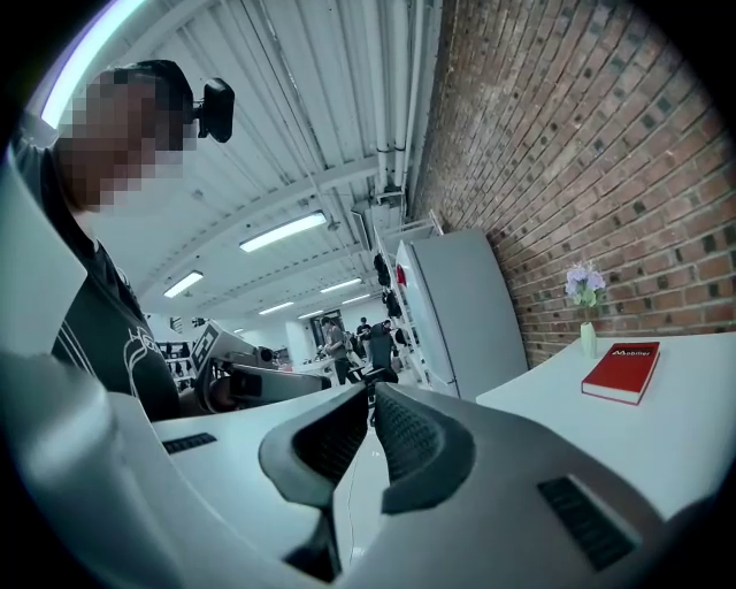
Distance of the surface at 490,199 relative to the surface at 254,402? Answer in a sentence.
The actual distance between the surface at 254,402 and the surface at 490,199 is close to 1.4 metres.
Is it the case that the surface at 490,199 lies farther from the camera than the surface at 303,236? (yes/no)
no
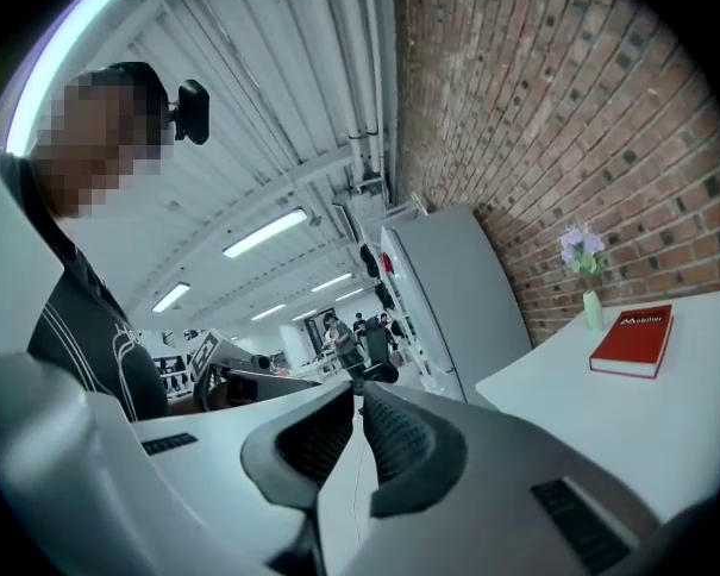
Distance of the surface at 196,235 relative to the surface at 281,315? Answer in a sentence.
The actual distance between the surface at 281,315 and the surface at 196,235 is close to 2.5 metres.
Is it the case that the surface at 196,235 lies farther from the camera than the surface at 476,173? (yes/no)
yes
